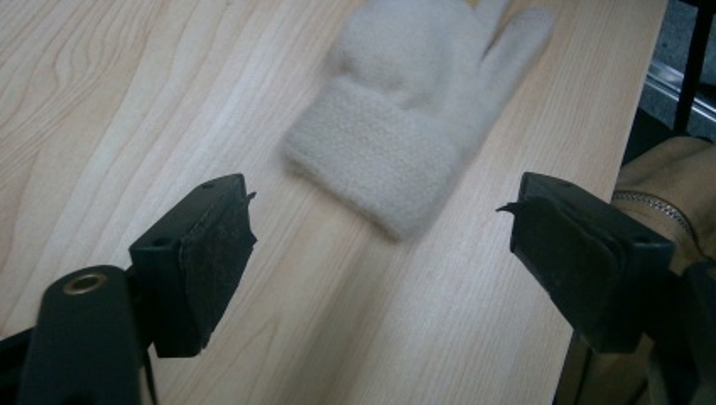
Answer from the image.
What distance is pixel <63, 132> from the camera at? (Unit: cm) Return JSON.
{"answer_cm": 17.0}
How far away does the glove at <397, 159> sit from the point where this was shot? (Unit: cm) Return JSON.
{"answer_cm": 16.6}
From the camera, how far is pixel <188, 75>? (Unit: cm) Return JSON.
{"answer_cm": 18.6}
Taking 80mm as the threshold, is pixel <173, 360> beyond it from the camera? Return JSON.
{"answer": true}
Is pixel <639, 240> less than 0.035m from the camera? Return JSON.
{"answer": false}
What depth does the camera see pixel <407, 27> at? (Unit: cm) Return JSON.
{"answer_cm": 17.5}
